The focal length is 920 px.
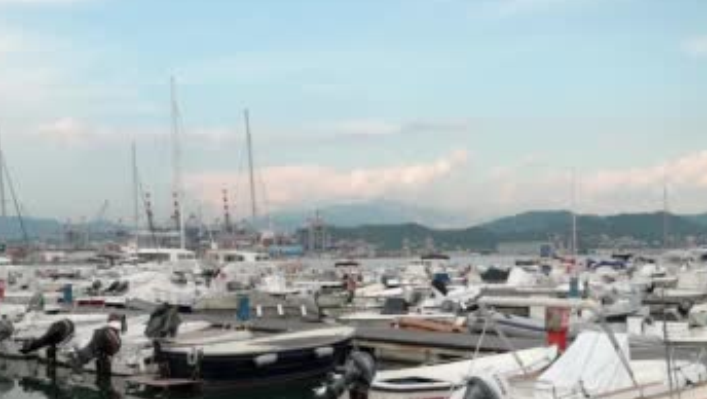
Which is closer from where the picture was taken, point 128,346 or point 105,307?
point 128,346

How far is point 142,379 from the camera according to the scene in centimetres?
2191

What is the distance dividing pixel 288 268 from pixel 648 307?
91.3 ft

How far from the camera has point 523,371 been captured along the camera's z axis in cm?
1806

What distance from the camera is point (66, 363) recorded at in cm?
2572

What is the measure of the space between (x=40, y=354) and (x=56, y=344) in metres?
2.05

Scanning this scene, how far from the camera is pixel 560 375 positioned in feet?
53.2

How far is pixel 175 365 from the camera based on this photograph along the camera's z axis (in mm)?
21476

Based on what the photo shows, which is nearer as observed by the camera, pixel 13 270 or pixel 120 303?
pixel 120 303

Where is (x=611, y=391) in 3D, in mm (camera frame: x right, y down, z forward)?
(4288, 3213, 15470)

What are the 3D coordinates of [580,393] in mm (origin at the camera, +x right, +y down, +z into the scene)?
(3725, 3204, 15235)

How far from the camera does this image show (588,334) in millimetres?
16879

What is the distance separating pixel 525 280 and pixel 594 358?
31.6 metres

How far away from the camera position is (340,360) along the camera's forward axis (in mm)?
23983

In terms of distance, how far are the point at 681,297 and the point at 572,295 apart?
35.5 feet

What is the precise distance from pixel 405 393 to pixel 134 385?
27.2 feet

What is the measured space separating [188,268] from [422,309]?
27.8 meters

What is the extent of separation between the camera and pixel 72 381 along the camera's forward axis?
23.7 meters

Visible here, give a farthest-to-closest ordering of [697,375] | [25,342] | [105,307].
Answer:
[105,307], [25,342], [697,375]

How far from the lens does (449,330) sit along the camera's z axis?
2831 cm

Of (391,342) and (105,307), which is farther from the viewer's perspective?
(105,307)

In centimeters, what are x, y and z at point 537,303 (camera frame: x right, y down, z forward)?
(655, 373, 3313)

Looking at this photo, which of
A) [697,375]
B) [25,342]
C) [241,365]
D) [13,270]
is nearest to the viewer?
[697,375]
